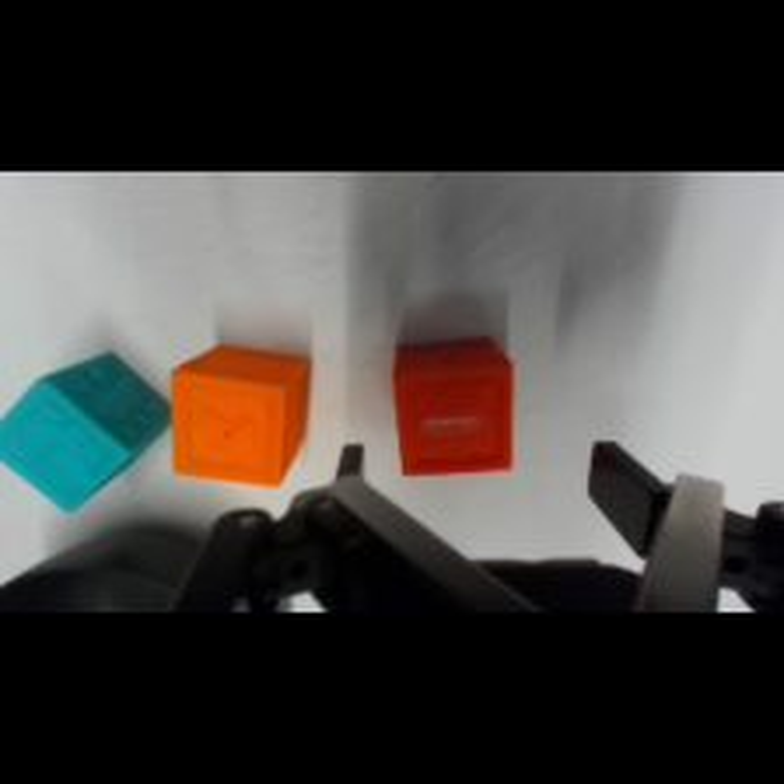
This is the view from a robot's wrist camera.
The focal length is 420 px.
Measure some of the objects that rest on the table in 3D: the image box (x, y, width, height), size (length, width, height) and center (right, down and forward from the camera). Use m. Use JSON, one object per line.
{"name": "orange cube", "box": [396, 340, 118, 136], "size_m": [0.056, 0.053, 0.051], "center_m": [0.030, 0.004, 0.219]}
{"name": "orange cube", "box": [172, 346, 140, 140], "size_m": [0.060, 0.057, 0.049], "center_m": [-0.076, 0.010, 0.228]}

